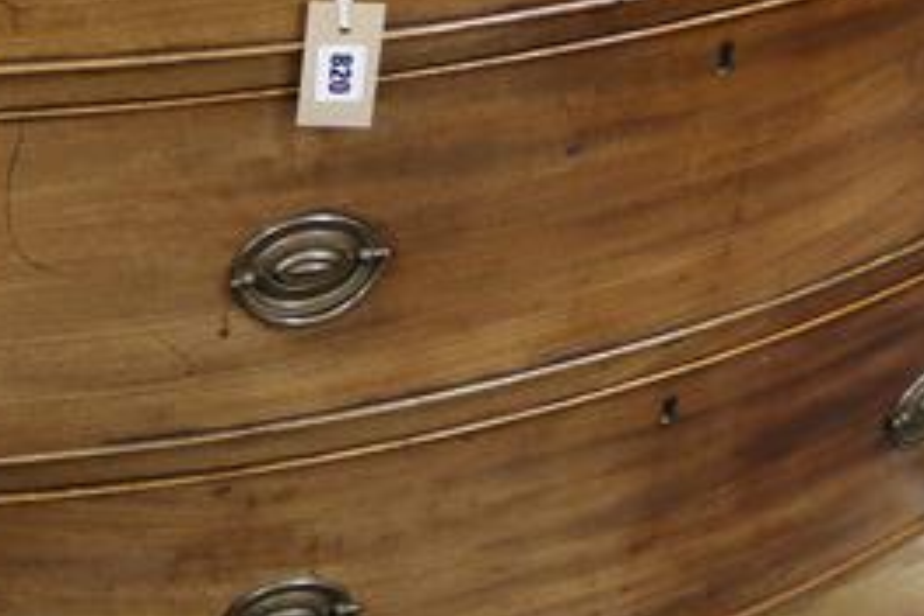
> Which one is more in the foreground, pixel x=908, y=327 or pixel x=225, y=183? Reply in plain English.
Between pixel x=908, y=327 and pixel x=225, y=183, the one that comes first in depth is pixel x=225, y=183.
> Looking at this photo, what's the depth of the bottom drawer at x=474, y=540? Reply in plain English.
The depth of the bottom drawer at x=474, y=540 is 2.01 m.
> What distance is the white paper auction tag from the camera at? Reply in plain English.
The estimated depth of the white paper auction tag from the camera is 1.77 m.
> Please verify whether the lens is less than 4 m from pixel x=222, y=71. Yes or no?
Yes.
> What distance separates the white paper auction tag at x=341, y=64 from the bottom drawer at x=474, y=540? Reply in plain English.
The white paper auction tag at x=341, y=64 and the bottom drawer at x=474, y=540 sit about 0.36 m from each other.
